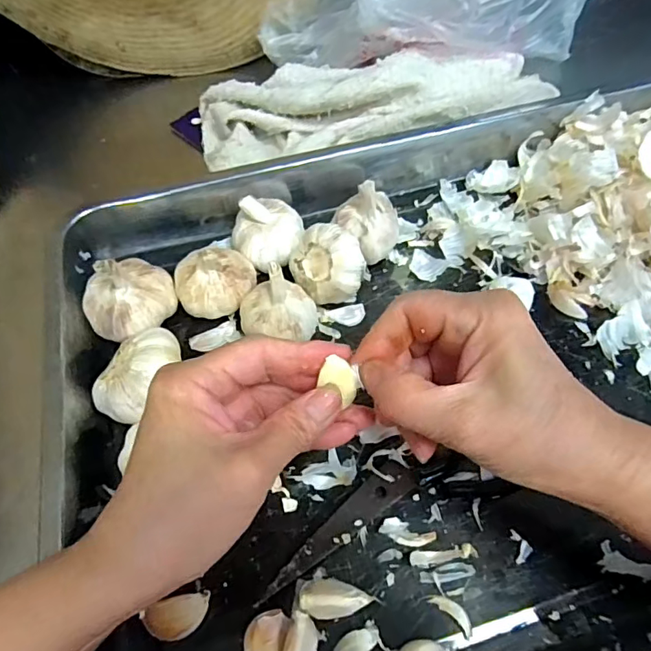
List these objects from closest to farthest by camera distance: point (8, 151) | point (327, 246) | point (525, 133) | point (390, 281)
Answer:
point (327, 246) → point (390, 281) → point (525, 133) → point (8, 151)

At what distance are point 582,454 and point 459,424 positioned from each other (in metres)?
0.049

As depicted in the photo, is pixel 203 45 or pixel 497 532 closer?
pixel 497 532

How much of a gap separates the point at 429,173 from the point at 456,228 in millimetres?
85

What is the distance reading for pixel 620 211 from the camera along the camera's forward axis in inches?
15.47

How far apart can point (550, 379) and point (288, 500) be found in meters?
0.177

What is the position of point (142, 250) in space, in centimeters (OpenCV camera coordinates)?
(-15.2, -6.2, 41.2)

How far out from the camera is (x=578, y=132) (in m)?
0.420

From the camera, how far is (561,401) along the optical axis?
0.195 metres

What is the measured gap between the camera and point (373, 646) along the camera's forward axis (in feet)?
0.846

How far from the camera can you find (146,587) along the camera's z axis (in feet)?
0.601

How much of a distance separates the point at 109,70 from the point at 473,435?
1.855ft

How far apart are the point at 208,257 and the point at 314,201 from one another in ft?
0.452

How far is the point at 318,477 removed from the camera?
0.311m

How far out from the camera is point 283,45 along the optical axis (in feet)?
1.634

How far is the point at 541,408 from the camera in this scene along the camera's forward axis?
193 millimetres

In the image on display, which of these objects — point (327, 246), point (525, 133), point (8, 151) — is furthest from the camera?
point (8, 151)

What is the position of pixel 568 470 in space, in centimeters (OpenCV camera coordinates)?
(9.5, 5.7, 19.5)

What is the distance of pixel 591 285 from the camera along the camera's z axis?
1.220ft

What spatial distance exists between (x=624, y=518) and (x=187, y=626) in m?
0.219

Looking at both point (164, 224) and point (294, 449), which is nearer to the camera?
point (294, 449)

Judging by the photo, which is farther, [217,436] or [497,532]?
[497,532]

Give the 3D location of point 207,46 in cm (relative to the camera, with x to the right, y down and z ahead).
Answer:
(-12.6, -29.8, 53.1)
